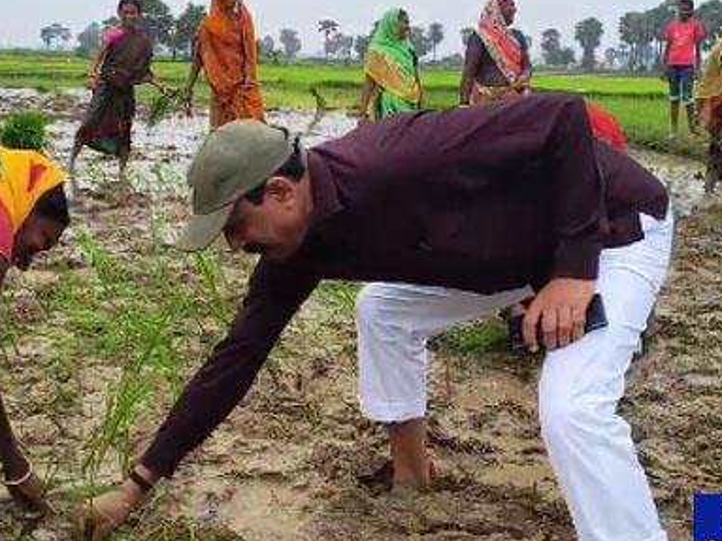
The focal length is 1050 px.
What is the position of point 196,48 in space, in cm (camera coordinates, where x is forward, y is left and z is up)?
(865, 137, 186)

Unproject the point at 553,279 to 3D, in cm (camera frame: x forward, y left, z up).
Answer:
(223, -40, -2)

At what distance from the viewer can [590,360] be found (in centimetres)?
216

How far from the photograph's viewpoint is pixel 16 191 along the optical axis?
92.1 inches

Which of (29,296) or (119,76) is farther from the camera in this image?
(119,76)

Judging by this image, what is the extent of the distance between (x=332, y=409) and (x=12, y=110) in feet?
51.8

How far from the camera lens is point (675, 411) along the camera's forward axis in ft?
12.6

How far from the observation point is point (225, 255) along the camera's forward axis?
6.03m

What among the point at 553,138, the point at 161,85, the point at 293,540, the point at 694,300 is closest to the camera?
the point at 553,138

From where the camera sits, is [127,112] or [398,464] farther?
[127,112]

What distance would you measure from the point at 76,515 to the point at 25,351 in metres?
1.60

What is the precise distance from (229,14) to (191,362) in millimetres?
5140

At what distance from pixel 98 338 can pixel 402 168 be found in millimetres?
2005

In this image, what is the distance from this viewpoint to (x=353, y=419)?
11.8ft

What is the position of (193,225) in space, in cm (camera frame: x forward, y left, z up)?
(207, 33, 9)

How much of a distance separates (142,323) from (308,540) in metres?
1.14

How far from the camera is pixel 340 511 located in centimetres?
290

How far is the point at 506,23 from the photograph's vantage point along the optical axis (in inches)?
264

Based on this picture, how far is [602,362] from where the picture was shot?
2168 mm

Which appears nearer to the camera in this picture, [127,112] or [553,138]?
[553,138]

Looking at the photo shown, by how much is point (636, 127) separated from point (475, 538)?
13.2 m

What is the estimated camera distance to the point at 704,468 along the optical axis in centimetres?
332

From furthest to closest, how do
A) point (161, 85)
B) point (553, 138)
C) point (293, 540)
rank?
1. point (161, 85)
2. point (293, 540)
3. point (553, 138)
